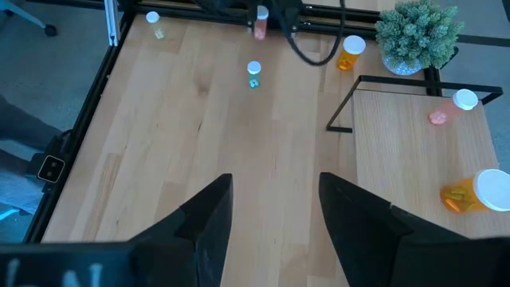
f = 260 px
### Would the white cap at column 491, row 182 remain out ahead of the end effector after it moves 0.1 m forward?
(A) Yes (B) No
A

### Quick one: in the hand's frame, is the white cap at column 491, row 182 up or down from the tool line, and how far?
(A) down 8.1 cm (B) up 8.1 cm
A

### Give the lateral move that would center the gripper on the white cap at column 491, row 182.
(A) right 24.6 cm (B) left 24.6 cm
A

